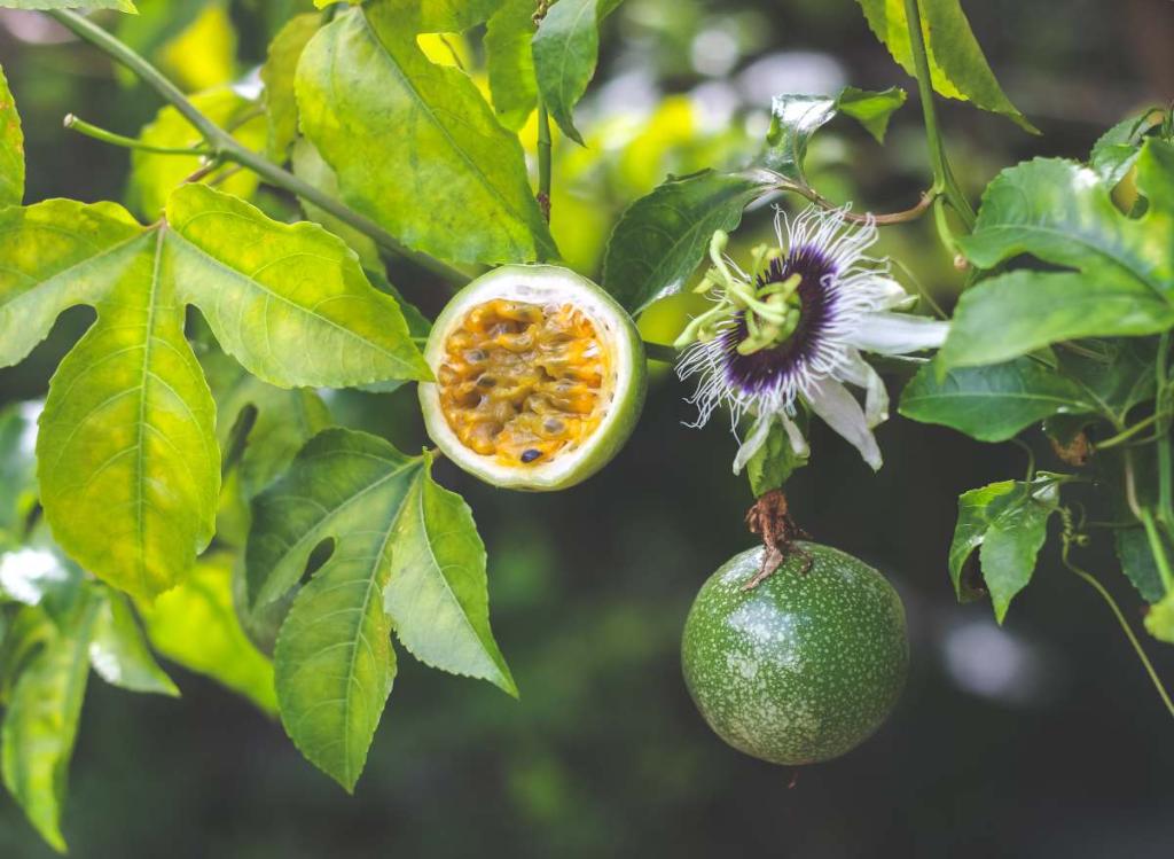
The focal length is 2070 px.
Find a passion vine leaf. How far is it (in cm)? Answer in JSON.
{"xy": [132, 431], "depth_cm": 56.4}
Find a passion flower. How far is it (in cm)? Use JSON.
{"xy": [800, 334], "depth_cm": 52.8}
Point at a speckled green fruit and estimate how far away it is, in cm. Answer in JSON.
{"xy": [796, 656], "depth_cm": 55.8}
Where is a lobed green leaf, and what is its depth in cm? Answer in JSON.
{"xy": [672, 234], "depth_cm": 57.1}
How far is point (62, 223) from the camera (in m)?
0.57
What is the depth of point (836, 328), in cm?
52.3
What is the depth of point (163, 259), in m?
0.58
